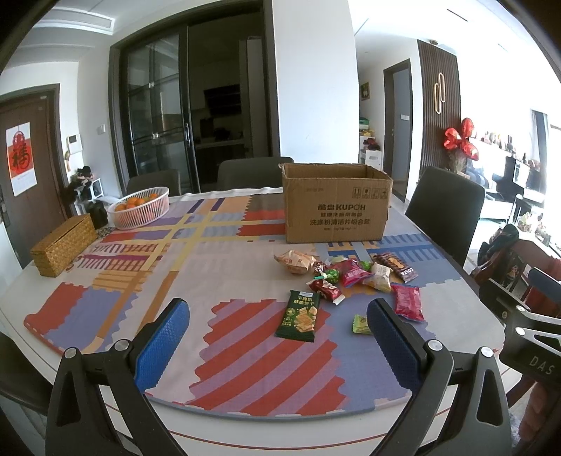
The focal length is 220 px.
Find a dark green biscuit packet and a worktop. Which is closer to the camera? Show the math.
Dark green biscuit packet: at (299, 315), depth ≈ 28.8 cm
Worktop: at (245, 421), depth ≈ 16.5 cm
Depths: 16.5 < 28.8
Closer to the camera: worktop
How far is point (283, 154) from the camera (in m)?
1.498
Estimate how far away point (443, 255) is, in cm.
39.3
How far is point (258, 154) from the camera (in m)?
1.682
